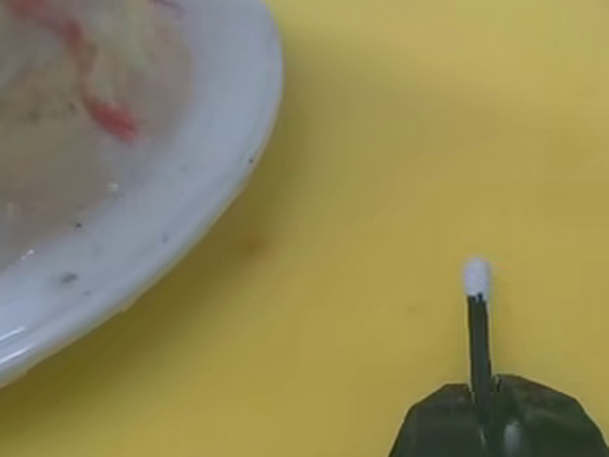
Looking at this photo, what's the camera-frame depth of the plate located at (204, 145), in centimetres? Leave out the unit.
12.8

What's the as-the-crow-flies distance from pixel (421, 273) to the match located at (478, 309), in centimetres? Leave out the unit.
1.4

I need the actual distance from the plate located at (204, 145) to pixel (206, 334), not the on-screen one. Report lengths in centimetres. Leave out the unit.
2.9

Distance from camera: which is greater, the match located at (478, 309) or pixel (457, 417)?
match located at (478, 309)

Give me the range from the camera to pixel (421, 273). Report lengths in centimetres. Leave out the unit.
12.0

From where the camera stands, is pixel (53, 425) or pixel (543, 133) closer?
pixel (53, 425)

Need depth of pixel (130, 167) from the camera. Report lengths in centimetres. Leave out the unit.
12.1

